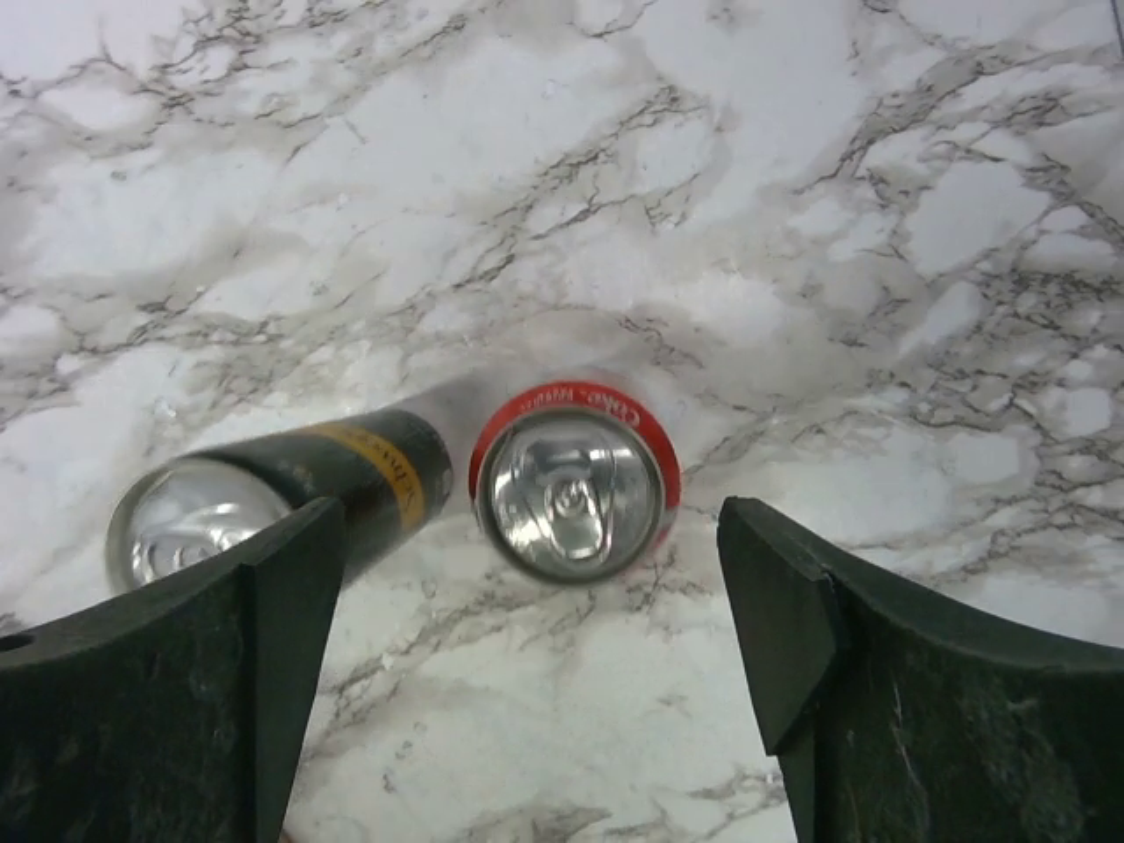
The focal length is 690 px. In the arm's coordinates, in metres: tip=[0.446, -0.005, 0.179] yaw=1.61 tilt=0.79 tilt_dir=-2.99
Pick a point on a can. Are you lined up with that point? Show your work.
Can: pixel (575, 483)
Where the gripper would land if it went straight down: (556, 473)
Offset right in the picture ≈ 0.005 m
Offset up in the picture ≈ -0.003 m
Picture right, in the arm's axes = (cos(yaw), sin(yaw)) = (cos(1.61), sin(1.61)) = (-0.039, 0.999)
Picture up, in the arm's axes = (-sin(yaw), cos(yaw)) = (-0.999, -0.039)
Move = offset right · picture right + offset up · picture up = 0.005 · (-0.039, 0.999) + (-0.003) · (-0.999, -0.039) = (0.003, 0.005) m
New position = tip + move = (0.446, -0.005) + (0.003, 0.005) = (0.449, 0.000) m
Length of the move = √(0.003² + 0.005²) = 0.006 m
Lined up (within 0.02 m)? 0.006 < 0.02, so yes
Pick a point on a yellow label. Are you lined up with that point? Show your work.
Yellow label: pixel (364, 443)
Where the gripper would land if it went straight down: (556, 473)
Offset right in the picture ≈ -0.069 m
Offset up in the picture ≈ 0.004 m
Picture right, in the arm's axes = (cos(yaw), sin(yaw)) = (cos(1.61), sin(1.61)) = (-0.039, 0.999)
Picture up, in the arm's axes = (-sin(yaw), cos(yaw)) = (-0.999, -0.039)
Move = offset right · picture right + offset up · picture up = -0.069 · (-0.039, 0.999) + 0.004 · (-0.999, -0.039) = (-0.001, -0.069) m
New position = tip + move = (0.446, -0.005) + (-0.001, -0.069) = (0.445, -0.074) m
Length of the move = √((-0.001)² + (-0.069)²) = 0.069 m
Lined up (within 0.02 m)? 0.069 ≥ 0.02, so no
